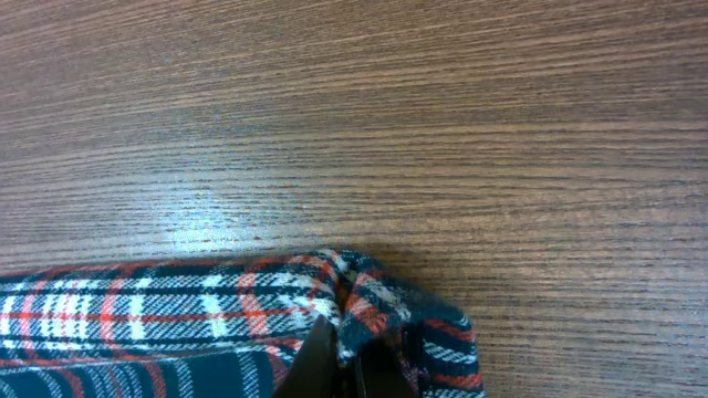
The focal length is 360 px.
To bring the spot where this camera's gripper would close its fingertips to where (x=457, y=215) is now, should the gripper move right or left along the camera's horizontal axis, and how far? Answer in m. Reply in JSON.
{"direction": "right", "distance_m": 0.033}

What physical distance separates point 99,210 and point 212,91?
71 millimetres

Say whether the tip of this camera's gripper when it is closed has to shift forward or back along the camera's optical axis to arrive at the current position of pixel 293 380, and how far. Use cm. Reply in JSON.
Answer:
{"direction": "back", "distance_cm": 3.6}

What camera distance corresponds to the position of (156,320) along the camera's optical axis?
115 mm

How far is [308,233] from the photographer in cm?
12.4

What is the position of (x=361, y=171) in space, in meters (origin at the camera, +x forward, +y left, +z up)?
(0.121, -0.004, 0.009)

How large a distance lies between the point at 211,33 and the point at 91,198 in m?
0.087

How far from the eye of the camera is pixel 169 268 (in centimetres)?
12.5

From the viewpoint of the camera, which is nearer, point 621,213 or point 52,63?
point 621,213

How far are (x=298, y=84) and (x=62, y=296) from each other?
11.4 cm

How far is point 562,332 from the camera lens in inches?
3.98

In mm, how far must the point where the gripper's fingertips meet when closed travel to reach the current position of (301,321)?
19

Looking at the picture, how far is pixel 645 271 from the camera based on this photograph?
0.318 ft

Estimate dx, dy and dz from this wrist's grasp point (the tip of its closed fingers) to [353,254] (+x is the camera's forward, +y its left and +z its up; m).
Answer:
(0.022, -0.001, 0.016)

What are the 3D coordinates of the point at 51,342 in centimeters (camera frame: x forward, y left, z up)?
(12.8, 10.8, -5.2)

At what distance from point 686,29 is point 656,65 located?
0.012 meters

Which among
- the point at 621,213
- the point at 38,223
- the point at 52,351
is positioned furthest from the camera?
the point at 38,223

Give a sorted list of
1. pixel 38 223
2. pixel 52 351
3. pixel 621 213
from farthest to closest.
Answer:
pixel 38 223 → pixel 52 351 → pixel 621 213

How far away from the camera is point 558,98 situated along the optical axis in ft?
0.349

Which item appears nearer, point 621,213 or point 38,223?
point 621,213

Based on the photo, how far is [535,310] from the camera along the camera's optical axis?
103 millimetres

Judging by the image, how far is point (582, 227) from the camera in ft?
0.335

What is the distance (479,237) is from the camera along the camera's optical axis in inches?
4.30

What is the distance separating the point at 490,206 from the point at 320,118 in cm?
6.4

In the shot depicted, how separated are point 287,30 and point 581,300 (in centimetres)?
13.2

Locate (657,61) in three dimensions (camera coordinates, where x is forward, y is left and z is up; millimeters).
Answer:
(100, -87, 39)

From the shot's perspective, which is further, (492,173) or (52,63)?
(52,63)
